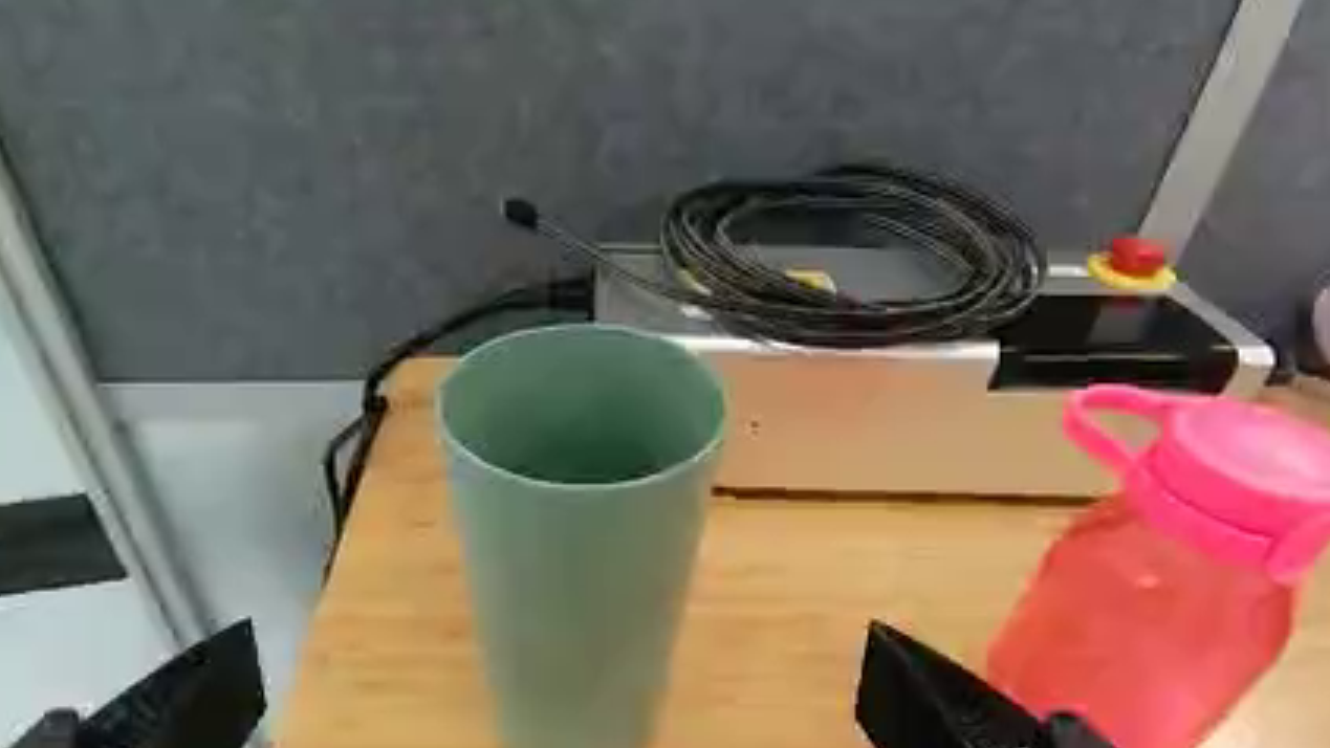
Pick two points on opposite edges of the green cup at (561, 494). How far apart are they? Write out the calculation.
Real size ≈ 16.2 cm
Opposite edges: (504, 744), (600, 328)
Apparent size = √((600 − 504)² + (744 − 328)²) = 427 px
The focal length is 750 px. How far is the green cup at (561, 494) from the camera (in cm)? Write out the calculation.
Depth = focal length × real size ÷ apparent size = 750 × 16.2 ÷ 427 = 28.5 cm
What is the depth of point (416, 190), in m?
0.53
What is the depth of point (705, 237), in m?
0.45
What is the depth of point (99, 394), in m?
0.62
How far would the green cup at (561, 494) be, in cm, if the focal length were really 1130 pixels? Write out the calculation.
Depth = focal length × real size ÷ apparent size = 1130 × 16.2 ÷ 427 = 42.9 cm
